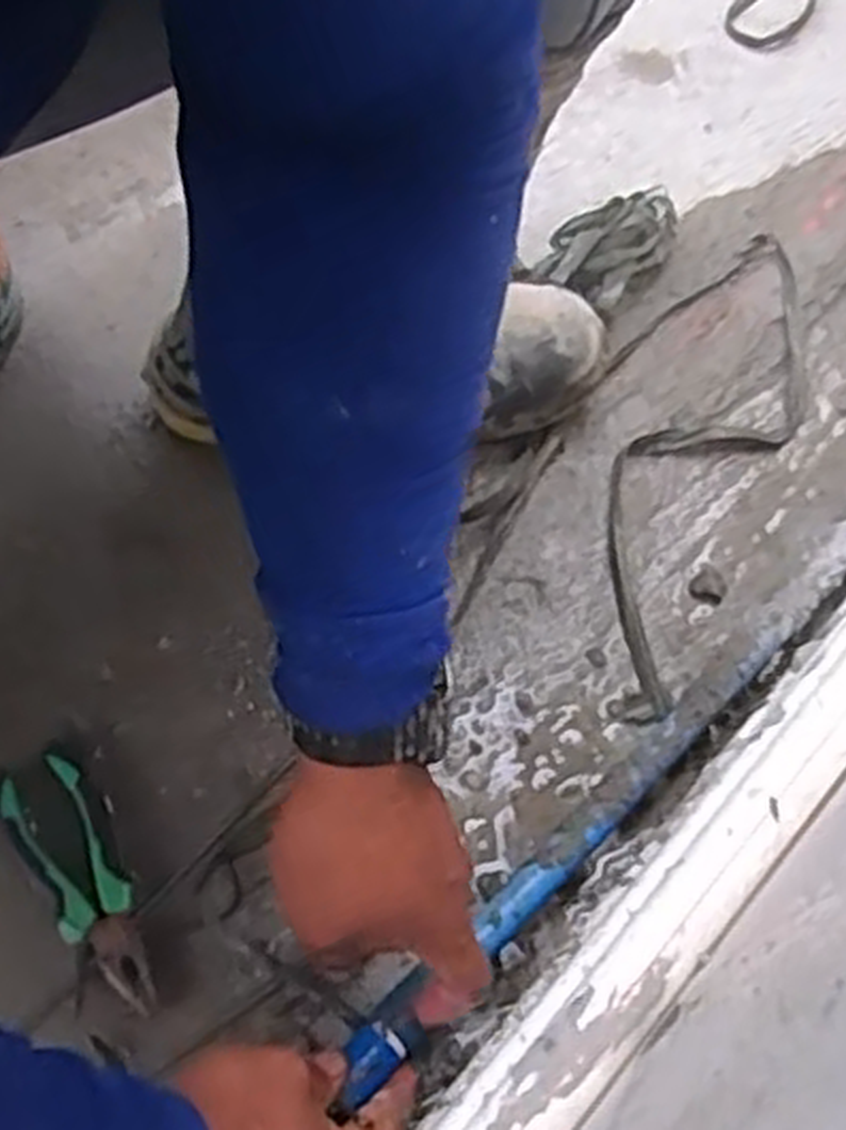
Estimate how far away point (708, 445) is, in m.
0.792
